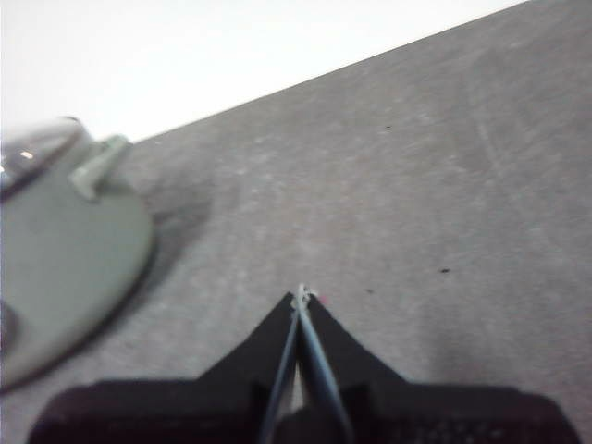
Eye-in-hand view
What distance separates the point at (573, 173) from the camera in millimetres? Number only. 310
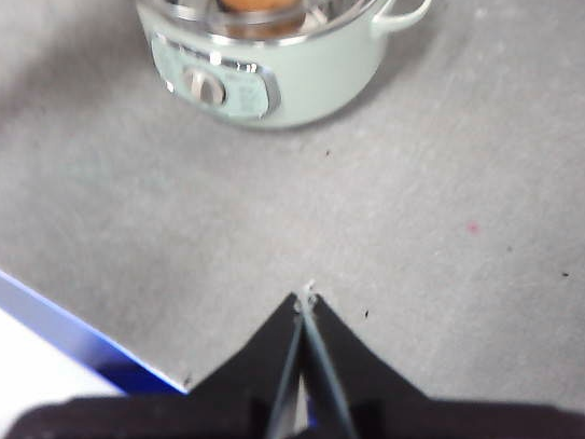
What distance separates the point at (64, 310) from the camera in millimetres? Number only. 439
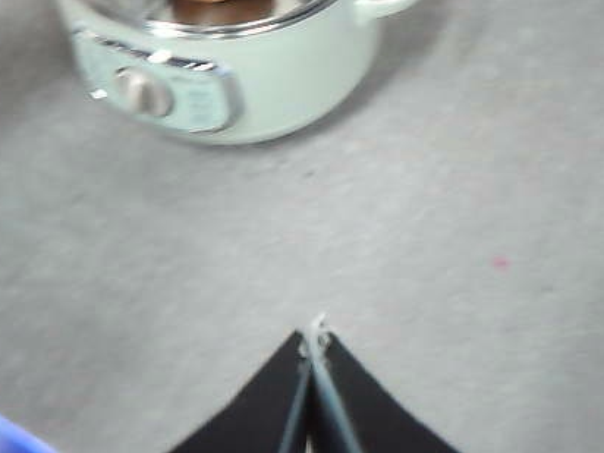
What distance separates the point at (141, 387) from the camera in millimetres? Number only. 443
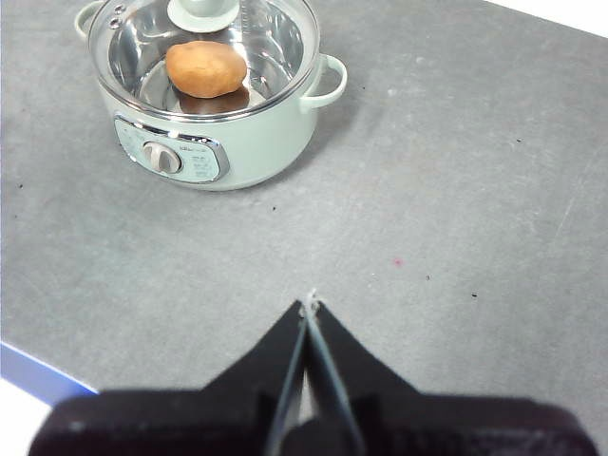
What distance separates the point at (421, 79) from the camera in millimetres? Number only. 629
